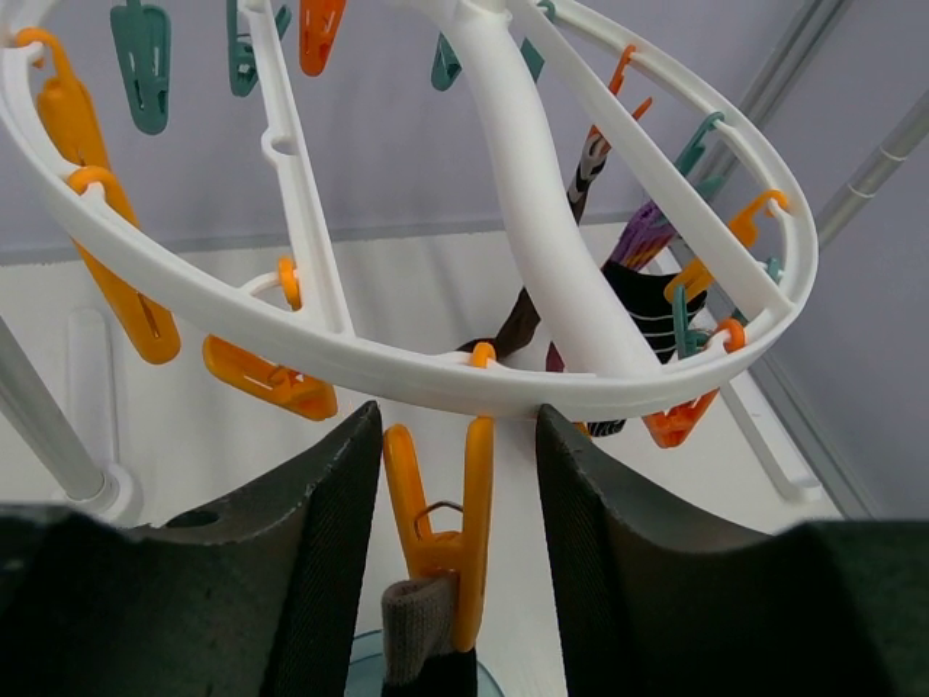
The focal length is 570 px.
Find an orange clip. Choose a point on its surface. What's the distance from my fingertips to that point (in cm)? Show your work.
Where the fingertips would meet: pixel (455, 416), depth: about 14.9 cm
Orange clip: pixel (433, 552), depth: about 14.3 cm
Ahead = object depth - fingertip depth = 14.3 - 14.9 = -0.6 cm
Right of the fingertips: about -0.6 cm
Down from the fingertips: about 3.4 cm
Straight-line distance = sqrt(ahead^2 + right^2 + down^2) = sqrt((-0.6)^2 + (-0.6)^2 + 3.4^2) = 3.5 cm
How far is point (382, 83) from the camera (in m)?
0.544
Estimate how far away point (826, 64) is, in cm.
63.8
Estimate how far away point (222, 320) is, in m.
0.135
